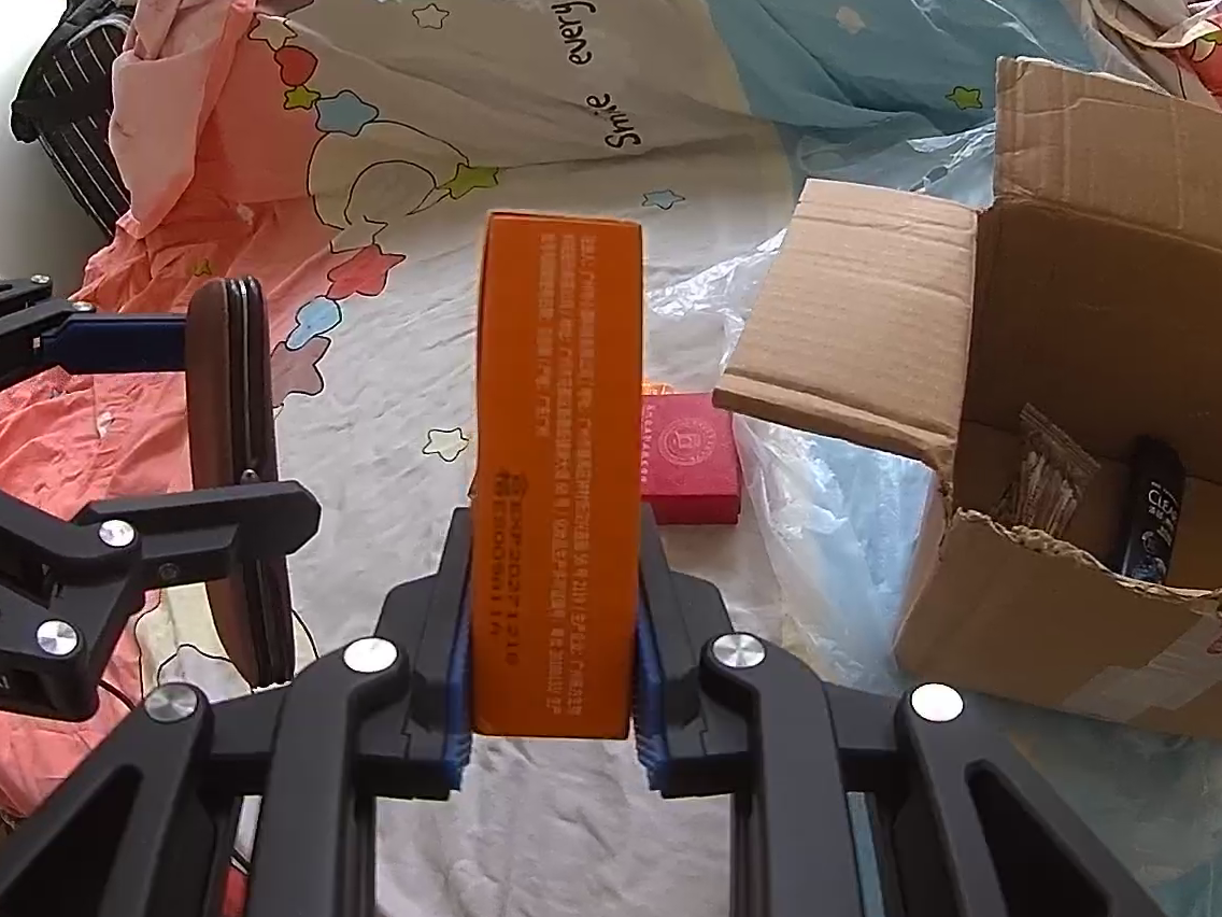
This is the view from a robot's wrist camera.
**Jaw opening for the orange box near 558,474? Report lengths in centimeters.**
2.2 cm

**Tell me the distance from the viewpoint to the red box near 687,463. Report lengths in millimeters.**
339 mm

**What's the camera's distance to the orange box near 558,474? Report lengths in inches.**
3.4 in

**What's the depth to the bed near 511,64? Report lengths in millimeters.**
554 mm

